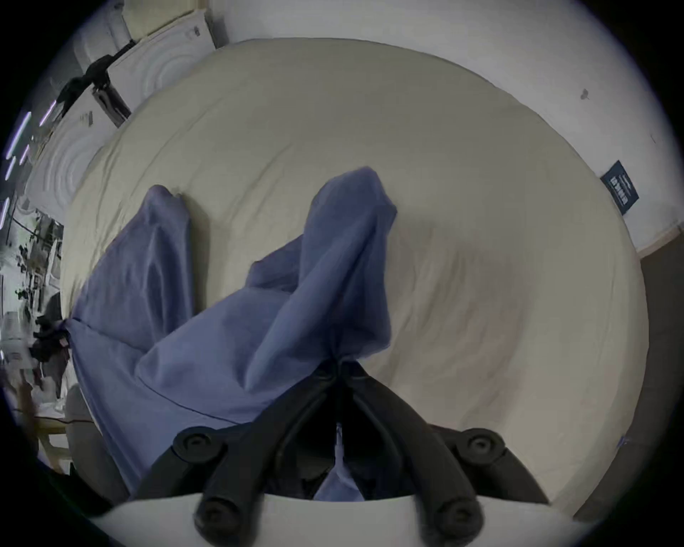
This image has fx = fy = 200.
Input: How far away from the viewer does the spot at 435,143 sit? I need it in metres. Roughly is fine.
Output: 0.26 m
Input: Estimate how far the spot at 264,229 lies from the spot at 492,144 in the physical scene. I need it in metres. Roughly is fine.
Output: 0.43 m
Input: I need to know: is the spot at 388,107 over 0.1 m from the camera? (yes/no)
Output: yes
Input: Camera distance of the spot at 504,177? I need it in metres. Roughly is fine.
Output: 0.25 m
